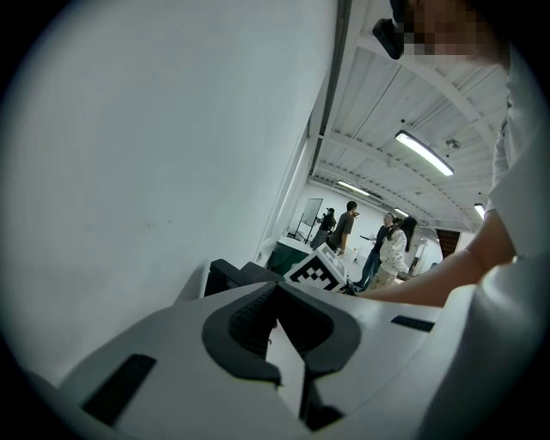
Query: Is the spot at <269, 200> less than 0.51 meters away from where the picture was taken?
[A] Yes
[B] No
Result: B
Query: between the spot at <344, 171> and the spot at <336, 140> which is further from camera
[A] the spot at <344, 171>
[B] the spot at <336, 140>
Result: A
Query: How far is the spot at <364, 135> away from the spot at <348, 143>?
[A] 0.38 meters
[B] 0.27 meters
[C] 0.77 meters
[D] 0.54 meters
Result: A
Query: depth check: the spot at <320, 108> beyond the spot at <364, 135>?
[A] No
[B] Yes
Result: A
